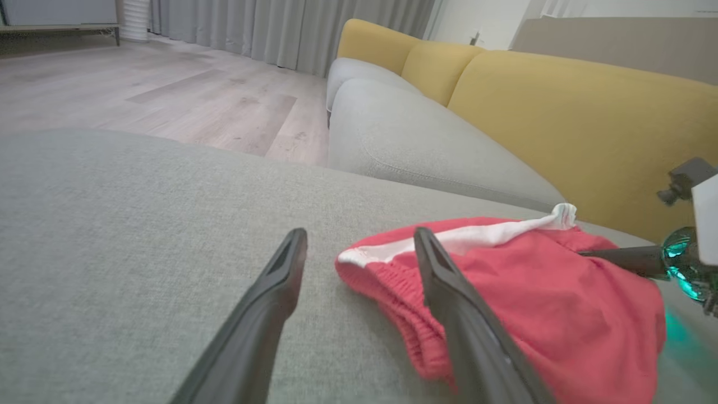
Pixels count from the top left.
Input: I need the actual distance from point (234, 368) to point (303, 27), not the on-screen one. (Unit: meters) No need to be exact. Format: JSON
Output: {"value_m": 3.70}
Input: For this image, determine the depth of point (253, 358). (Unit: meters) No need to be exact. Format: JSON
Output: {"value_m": 0.06}
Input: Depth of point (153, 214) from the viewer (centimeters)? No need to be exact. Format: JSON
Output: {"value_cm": 20}
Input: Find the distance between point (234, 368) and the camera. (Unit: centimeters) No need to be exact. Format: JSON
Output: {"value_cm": 6}
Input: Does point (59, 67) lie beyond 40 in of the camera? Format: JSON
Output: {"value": true}
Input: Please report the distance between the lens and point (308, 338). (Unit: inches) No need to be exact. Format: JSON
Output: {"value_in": 6}
